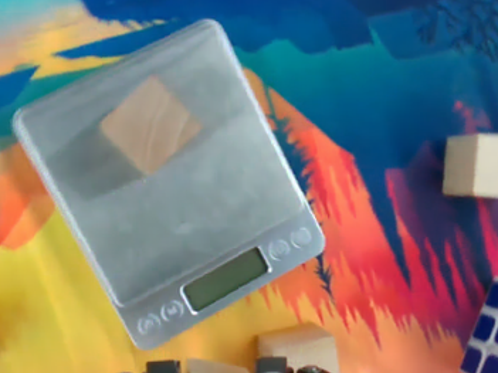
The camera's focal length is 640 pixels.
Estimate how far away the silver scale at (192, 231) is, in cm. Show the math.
Physical span ≈ 12.6 cm
Edge pixels: (112, 67), (230, 304)
Apparent span = √((230 - 112)² + (304 - 67)²) = 265 px
Distance from the camera = focal length · physical span / apparent span = 640 · 12.6 / 265 = 30.4 cm
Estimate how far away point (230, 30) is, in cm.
31.4
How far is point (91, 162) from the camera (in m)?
0.29
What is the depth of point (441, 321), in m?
0.34
